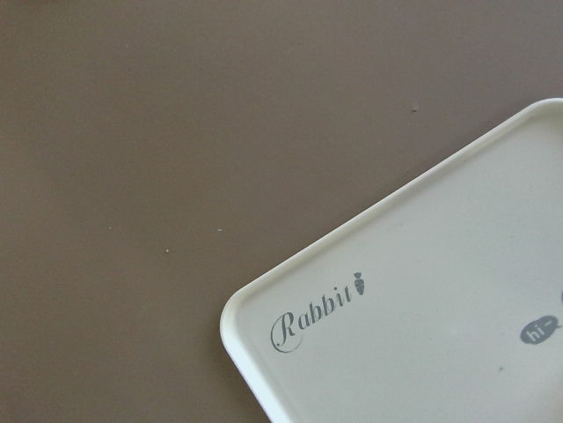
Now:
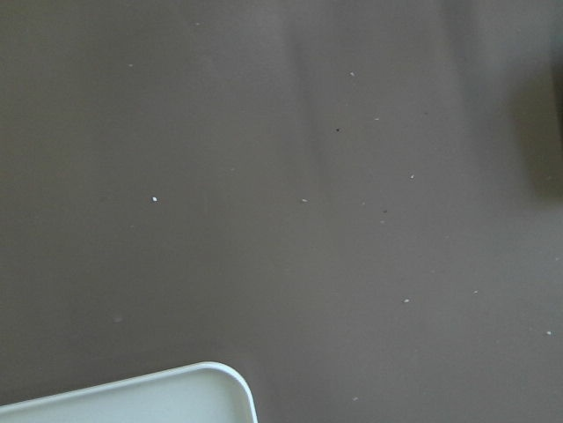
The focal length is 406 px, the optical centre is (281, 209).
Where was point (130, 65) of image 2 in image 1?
out of view
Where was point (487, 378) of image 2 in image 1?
out of view
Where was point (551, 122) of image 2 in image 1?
out of view
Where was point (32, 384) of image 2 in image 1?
[353, 197]
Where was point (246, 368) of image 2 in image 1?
out of view
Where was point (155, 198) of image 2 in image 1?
out of view
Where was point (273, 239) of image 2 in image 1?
out of view
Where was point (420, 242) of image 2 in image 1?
out of view
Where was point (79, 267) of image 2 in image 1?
[358, 65]
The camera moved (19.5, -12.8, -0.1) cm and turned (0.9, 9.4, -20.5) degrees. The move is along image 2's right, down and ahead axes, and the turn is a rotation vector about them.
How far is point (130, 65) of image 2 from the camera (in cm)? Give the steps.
In image 1: out of view, so can't triangulate
Estimated depth ≈ 31.0 cm
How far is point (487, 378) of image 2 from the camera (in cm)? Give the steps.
In image 1: out of view, so can't triangulate
Estimated depth ≈ 32.3 cm
